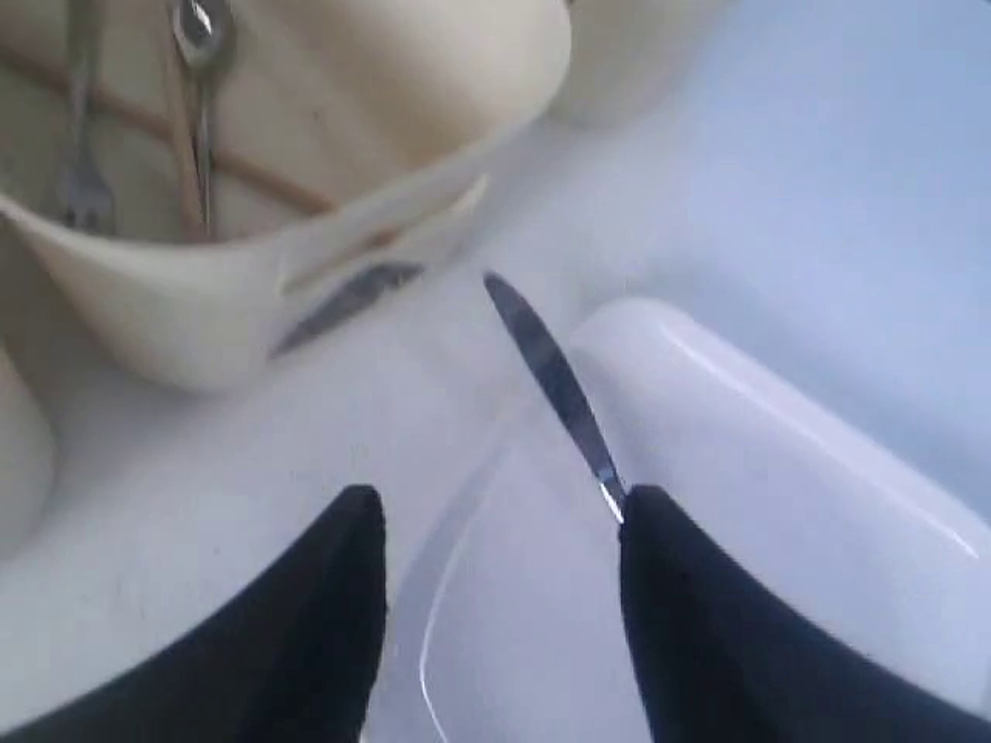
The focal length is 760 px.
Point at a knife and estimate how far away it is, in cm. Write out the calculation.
Location: (545, 380)
Edge pixels: (498, 276), (625, 499)
Span in pixels = sqrt((625 - 498)^2 + (499 - 276)^2) = 257 px
Real span: about 12.0 cm
Depth = focal length * real span / span in pixels = 760 * 12.0 / 257 = 35.5 cm
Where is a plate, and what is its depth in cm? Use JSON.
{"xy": [805, 466], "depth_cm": 35.4}
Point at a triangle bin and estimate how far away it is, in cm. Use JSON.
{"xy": [203, 318], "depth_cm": 21.4}
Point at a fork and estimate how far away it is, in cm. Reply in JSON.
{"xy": [85, 177], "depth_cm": 32.9}
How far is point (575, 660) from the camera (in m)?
0.296
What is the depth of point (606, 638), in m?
0.302
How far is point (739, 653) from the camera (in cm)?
7.7
